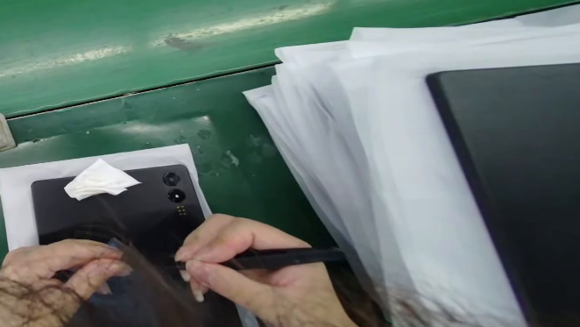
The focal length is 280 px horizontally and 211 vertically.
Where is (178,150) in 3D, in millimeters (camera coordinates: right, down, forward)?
(-81, -5, 310)

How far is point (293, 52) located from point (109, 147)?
0.21 metres

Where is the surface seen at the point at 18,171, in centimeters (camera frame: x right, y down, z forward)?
(-21.4, 3.4, 21.5)

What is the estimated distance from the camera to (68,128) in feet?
0.81

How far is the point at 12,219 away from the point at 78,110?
160 millimetres

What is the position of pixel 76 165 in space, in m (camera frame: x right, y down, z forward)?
(-0.163, 0.022, 0.245)

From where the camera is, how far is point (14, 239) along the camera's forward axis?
217 millimetres

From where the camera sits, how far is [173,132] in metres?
0.31

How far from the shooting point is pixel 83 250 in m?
0.20

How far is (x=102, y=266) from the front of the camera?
8.50 inches

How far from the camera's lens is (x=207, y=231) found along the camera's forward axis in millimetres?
247

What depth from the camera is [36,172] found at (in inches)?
8.80

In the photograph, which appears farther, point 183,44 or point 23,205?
point 183,44

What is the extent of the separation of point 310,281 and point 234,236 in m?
0.05

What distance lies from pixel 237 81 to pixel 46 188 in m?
0.26

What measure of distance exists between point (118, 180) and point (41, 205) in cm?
8.2

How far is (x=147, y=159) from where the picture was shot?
0.29m

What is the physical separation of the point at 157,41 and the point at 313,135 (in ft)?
0.66

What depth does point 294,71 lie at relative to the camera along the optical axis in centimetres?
31.7
